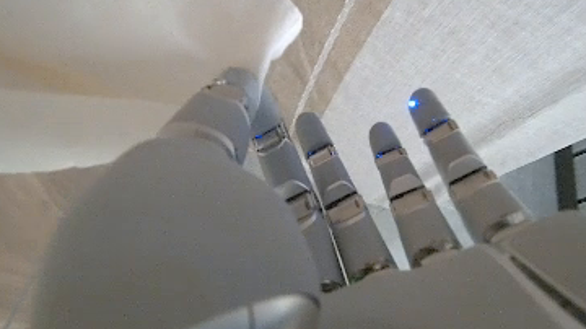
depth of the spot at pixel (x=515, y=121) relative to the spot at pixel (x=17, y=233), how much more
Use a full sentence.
The depth offset of the spot at pixel (x=515, y=121) relative to the spot at pixel (x=17, y=233) is 0.148 m.
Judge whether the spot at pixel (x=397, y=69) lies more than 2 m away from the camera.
no
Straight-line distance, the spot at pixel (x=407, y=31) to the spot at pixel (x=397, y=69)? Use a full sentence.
The vector from the spot at pixel (x=407, y=31) to the spot at pixel (x=397, y=69) has a length of 0.077 m.
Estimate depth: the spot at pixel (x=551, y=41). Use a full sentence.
Measured from the camera, the spot at pixel (x=551, y=41) is 0.516 m away.
